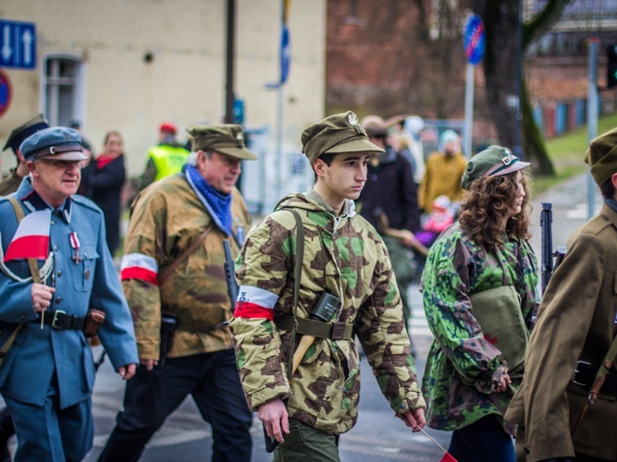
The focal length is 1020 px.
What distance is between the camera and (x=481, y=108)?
36554 mm

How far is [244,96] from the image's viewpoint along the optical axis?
27.0m

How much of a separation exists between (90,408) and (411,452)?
257 centimetres

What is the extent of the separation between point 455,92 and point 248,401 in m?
35.3

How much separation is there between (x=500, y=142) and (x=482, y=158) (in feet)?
62.3

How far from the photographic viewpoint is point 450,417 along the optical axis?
4640mm

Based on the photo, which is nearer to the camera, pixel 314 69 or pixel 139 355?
pixel 139 355

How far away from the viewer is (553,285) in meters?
3.74

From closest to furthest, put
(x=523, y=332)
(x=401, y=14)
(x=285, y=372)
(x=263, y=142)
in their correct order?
(x=285, y=372)
(x=523, y=332)
(x=263, y=142)
(x=401, y=14)

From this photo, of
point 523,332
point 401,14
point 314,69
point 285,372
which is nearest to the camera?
point 285,372

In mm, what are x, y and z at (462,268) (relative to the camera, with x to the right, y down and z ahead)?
(695, 170, 4608)

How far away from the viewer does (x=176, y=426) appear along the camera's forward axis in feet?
24.3

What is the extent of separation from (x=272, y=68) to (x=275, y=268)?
2381 cm

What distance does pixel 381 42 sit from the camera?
141 ft

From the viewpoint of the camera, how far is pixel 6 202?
487 centimetres

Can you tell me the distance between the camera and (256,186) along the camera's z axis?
69.0ft

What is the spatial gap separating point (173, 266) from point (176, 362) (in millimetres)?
522

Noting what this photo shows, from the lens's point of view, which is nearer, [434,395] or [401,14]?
[434,395]

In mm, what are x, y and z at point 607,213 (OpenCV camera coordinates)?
(1110, -64, 3782)

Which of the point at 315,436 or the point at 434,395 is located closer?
the point at 315,436

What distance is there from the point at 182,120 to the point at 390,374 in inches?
856

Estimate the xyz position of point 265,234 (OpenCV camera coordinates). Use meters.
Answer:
(-0.17, 0.01, 4.07)

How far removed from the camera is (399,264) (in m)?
9.44
